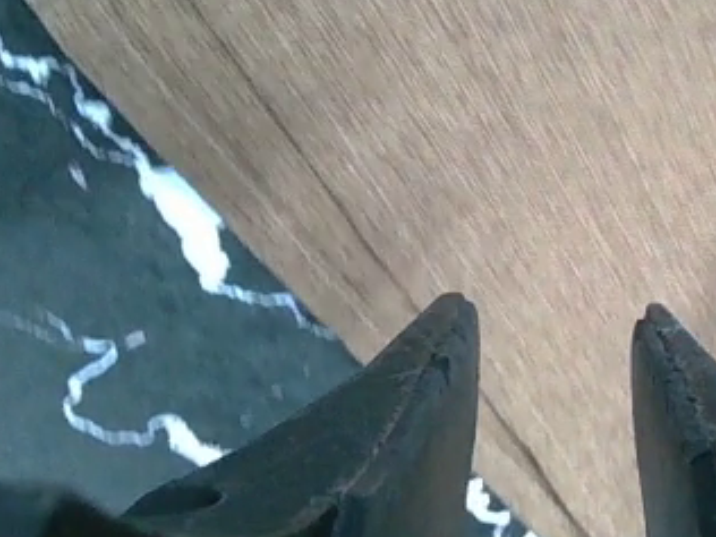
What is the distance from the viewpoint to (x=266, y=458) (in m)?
0.089

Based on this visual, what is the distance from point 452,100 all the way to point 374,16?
0.080 ft

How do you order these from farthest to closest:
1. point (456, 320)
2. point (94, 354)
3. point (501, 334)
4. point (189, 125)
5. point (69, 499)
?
1. point (501, 334)
2. point (94, 354)
3. point (189, 125)
4. point (456, 320)
5. point (69, 499)

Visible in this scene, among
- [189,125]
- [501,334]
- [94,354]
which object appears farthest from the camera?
[501,334]

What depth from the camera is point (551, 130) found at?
206 millimetres

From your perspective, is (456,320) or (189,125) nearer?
(456,320)

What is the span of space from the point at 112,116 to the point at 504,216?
8.2cm

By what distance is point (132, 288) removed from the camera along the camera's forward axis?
0.199 m

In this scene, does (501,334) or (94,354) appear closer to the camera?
(94,354)

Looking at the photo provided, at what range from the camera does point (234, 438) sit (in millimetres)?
225

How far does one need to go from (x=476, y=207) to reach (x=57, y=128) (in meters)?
0.083

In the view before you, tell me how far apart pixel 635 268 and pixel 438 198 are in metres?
0.061

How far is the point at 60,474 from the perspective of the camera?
215 mm

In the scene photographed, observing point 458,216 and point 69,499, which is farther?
point 458,216

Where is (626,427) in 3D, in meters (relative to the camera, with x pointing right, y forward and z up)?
(0.073, 0.263, -0.044)

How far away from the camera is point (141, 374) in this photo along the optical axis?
210mm

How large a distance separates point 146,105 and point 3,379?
0.061 metres

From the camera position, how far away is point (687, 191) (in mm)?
228

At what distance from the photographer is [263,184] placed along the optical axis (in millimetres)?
191

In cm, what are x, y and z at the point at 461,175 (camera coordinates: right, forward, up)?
(2.2, 20.5, 1.9)

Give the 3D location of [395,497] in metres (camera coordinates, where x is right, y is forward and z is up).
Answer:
(0.003, 0.083, -0.019)

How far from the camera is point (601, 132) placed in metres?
0.211

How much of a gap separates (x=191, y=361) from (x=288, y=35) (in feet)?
0.235
